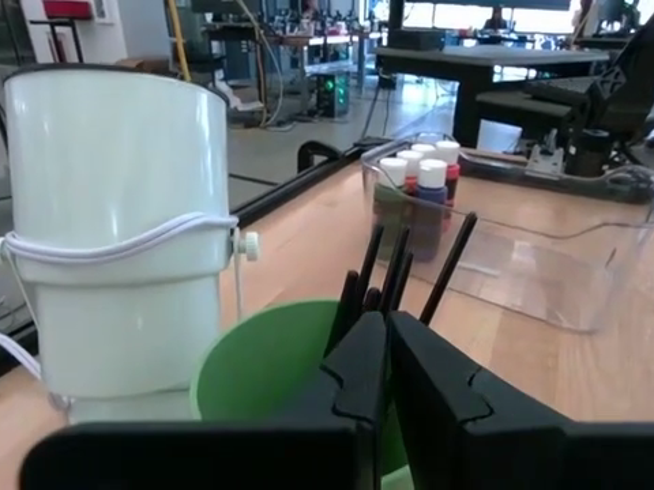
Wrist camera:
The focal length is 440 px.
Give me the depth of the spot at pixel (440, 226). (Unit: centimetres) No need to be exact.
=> Roughly 40 cm
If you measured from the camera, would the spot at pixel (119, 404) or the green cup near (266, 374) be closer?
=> The green cup near (266, 374)
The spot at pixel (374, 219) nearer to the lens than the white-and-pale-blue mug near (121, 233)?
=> No
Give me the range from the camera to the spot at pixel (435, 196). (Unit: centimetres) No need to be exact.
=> Roughly 43 cm
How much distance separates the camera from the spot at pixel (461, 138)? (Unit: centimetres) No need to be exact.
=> Roughly 117 cm
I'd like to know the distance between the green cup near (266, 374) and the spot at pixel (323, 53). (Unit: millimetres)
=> Roughly 5166 mm
